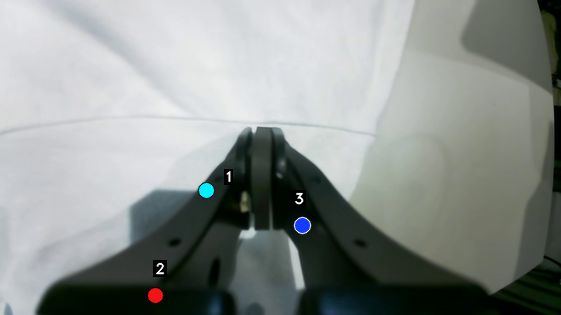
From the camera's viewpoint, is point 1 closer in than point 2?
no

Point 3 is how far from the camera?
82 millimetres

